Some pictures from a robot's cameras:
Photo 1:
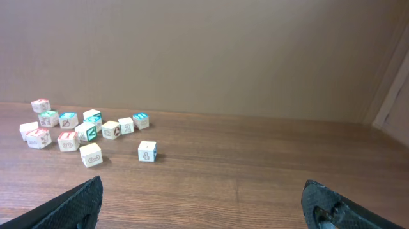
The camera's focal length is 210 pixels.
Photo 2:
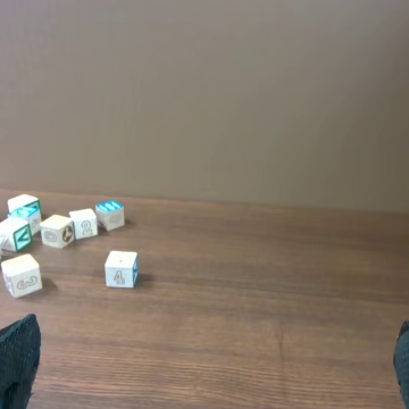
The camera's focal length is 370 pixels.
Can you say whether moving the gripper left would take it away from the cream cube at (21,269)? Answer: no
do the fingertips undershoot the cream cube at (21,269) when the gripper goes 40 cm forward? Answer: no
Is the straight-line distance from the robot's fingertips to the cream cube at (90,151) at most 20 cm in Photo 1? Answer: no
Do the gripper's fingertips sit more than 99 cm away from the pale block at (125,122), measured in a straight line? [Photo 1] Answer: no
